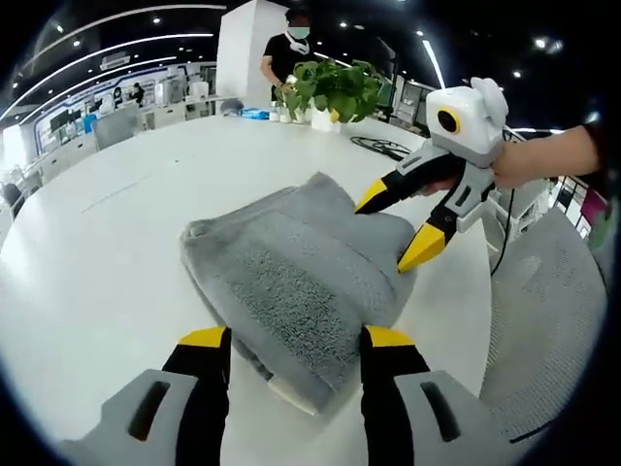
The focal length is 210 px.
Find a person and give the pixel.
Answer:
(296,44)

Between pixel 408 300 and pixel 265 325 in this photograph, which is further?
pixel 408 300

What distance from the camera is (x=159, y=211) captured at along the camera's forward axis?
231 millimetres

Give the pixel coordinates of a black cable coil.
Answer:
(383,148)

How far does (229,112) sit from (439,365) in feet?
3.729

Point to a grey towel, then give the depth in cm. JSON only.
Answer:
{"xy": [291, 267], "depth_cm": 15.3}

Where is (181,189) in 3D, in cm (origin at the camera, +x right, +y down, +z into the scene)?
(-19.4, -7.5, 27.7)

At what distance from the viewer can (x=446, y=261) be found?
226 millimetres

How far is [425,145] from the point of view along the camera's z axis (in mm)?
203

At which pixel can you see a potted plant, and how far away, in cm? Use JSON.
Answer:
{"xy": [335, 87], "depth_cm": 54.4}

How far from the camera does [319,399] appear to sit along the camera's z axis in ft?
0.298

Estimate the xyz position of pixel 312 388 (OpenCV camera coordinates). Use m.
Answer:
(0.004, 0.086, 0.094)

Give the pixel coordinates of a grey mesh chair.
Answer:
(548, 320)

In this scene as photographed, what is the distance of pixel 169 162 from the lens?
36.1 cm

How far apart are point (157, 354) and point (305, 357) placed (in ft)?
0.367

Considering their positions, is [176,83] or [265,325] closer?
[265,325]

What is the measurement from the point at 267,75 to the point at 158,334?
5.769 ft

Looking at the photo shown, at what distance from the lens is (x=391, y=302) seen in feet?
0.484

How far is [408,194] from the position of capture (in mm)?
217

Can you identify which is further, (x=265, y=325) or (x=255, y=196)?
(x=255, y=196)

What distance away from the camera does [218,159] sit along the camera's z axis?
1.243ft

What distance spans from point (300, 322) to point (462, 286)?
211 mm

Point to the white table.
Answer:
(116,243)
